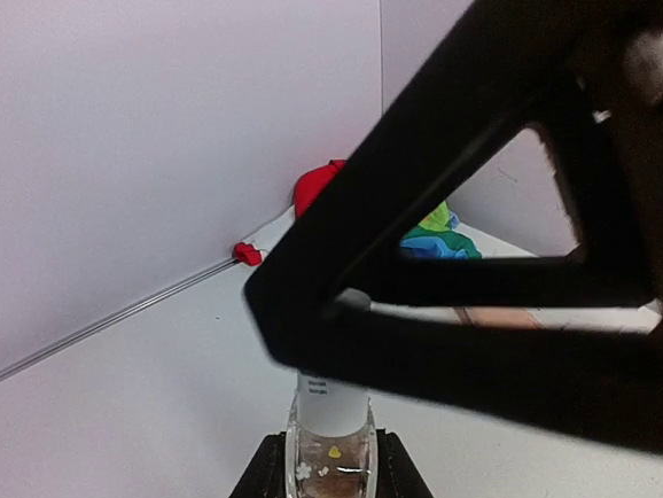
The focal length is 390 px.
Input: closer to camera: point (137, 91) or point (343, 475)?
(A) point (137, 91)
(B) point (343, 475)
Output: B
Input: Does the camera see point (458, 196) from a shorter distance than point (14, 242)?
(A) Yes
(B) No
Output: B
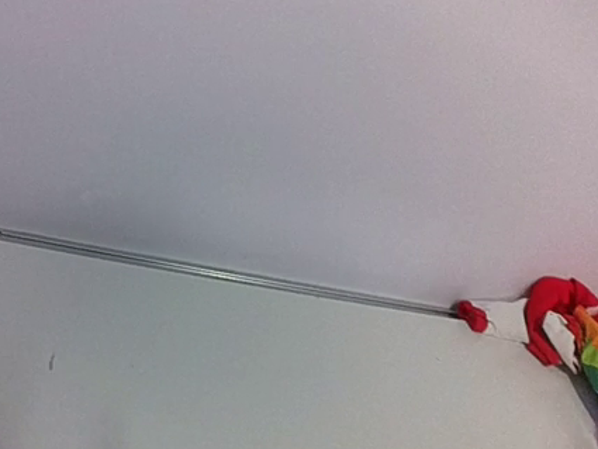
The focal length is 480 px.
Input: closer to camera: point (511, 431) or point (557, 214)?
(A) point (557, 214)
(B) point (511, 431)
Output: B
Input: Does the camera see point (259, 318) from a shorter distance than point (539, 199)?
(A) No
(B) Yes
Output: B
